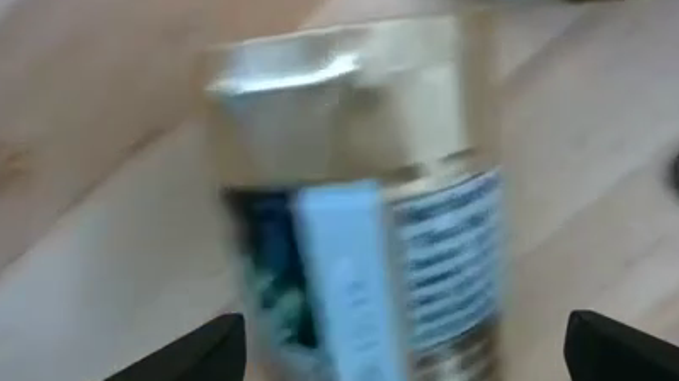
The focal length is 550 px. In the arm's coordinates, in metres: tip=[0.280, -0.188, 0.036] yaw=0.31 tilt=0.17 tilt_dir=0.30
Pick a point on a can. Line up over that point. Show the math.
Can: at (370, 250)
Spot straight below the gripper: (408, 333)
Offset right in the picture ~ -0.009 m
Offset up in the picture ~ 0.023 m
Picture right, in the arm's axes = (cos(yaw), sin(yaw)) = (cos(0.31), sin(0.31)) = (0.952, 0.305)
Picture up, in the arm's axes = (-sin(yaw), cos(yaw)) = (-0.305, 0.952)
Move = offset right * picture right + offset up * picture up = -0.009 * (0.952, 0.305) + 0.023 * (-0.305, 0.952) = (-0.016, 0.019) m
Target = tip + move = (0.280, -0.188) + (-0.016, 0.019) = (0.264, -0.169) m
Length of the move = sqrt((-0.016)**2 + 0.019**2) = 0.025 m
Lined up already (within 0.02 m)? 0.025 >= 0.02, so no
